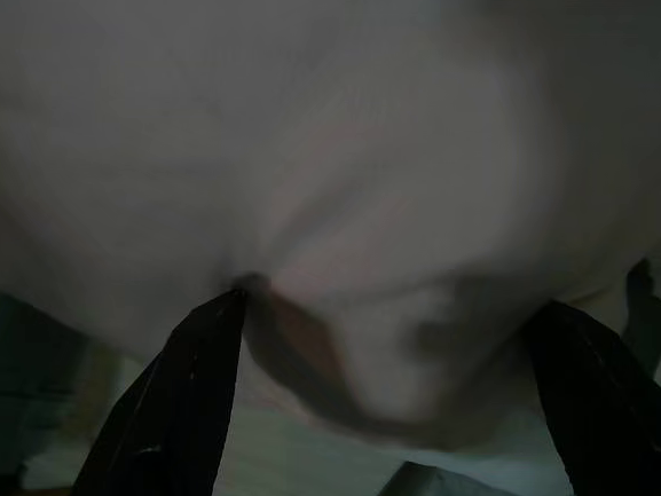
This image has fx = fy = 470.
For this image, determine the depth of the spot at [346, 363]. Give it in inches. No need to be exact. I'd say 4 in.
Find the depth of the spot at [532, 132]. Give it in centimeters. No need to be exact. 7 cm.
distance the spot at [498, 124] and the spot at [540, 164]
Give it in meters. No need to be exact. Roughly 0.01 m in a straight line.
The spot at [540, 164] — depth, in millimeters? I'd estimate 70 mm.
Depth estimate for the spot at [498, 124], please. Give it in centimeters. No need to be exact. Estimated at 7 cm.
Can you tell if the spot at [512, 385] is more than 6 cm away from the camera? Yes.
